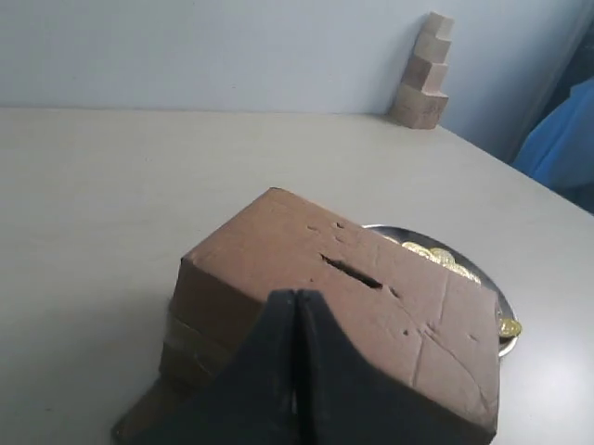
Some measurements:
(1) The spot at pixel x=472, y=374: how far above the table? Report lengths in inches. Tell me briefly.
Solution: Measured up from the table, the spot at pixel x=472, y=374 is at 4.1 inches.
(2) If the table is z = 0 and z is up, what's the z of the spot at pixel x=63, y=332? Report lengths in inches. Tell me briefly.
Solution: The spot at pixel x=63, y=332 is 0.0 inches above the table.
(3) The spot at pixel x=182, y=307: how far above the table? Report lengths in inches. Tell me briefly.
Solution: The spot at pixel x=182, y=307 is 3.1 inches above the table.
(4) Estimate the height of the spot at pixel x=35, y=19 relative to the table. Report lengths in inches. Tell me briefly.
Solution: Relative to the table, the height of the spot at pixel x=35, y=19 is 4.3 inches.
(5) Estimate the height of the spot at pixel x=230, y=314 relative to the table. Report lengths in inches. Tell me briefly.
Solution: Measured up from the table, the spot at pixel x=230, y=314 is at 3.5 inches.
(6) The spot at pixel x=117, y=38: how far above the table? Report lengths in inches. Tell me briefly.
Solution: Measured up from the table, the spot at pixel x=117, y=38 is at 3.9 inches.
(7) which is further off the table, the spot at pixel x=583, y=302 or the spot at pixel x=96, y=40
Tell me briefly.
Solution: The one that's higher is the spot at pixel x=96, y=40.
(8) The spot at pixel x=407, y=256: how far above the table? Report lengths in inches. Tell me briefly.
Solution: The spot at pixel x=407, y=256 is 4.1 inches above the table.
